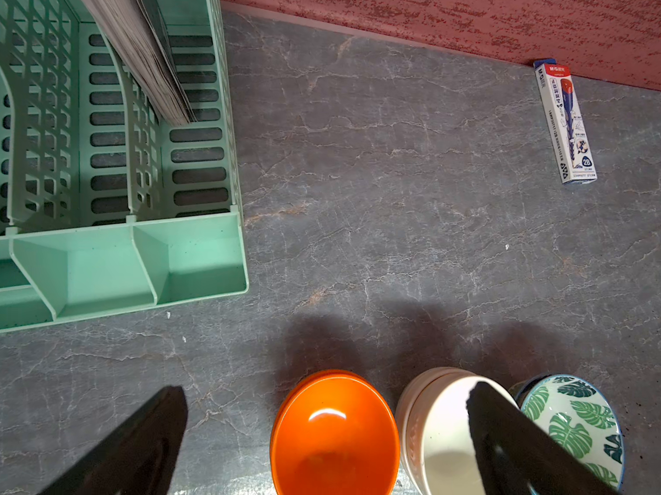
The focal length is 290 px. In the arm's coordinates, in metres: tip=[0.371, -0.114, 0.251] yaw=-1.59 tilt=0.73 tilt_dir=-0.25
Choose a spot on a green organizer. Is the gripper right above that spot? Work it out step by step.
Green organizer: at (77, 205)
Going straight down, the gripper lands at: (282, 334)
Offset right in the picture ≈ -0.213 m
Offset up in the picture ≈ 0.122 m
Picture right, in the arm's axes = (cos(yaw), sin(yaw)) = (cos(-1.59), sin(-1.59)) = (-0.019, -1.000)
Picture up, in the arm's axes = (-sin(yaw), cos(yaw)) = (1.000, -0.019)
Move = offset right × picture right + offset up × picture up = -0.213 × (-0.019, -1.000) + 0.122 × (1.000, -0.019) = (0.126, 0.211) m
Goal = tip + move = (0.371, -0.114) + (0.126, 0.211) = (0.497, 0.097) m
Length of the move = √(0.126² + 0.211²) = 0.246 m
Lined up (within 0.02 m)? 0.246 ≥ 0.02, so no
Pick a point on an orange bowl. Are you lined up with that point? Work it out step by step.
Orange bowl: at (335, 448)
Going straight down, the gripper lands at: (282, 334)
Offset right in the picture ≈ 0.054 m
Offset up in the picture ≈ -0.101 m
Picture right, in the arm's axes = (cos(yaw), sin(yaw)) = (cos(-1.59), sin(-1.59)) = (-0.019, -1.000)
Picture up, in the arm's axes = (-sin(yaw), cos(yaw)) = (1.000, -0.019)
Move = offset right × picture right + offset up × picture up = 0.054 × (-0.019, -1.000) + (-0.101) × (1.000, -0.019) = (-0.102, -0.052) m
Goal = tip + move = (0.371, -0.114) + (-0.102, -0.052) = (0.269, -0.166) m
Length of the move = √((-0.102)² + (-0.052)²) = 0.114 m
Lined up (within 0.02 m)? 0.114 ≥ 0.02, so no
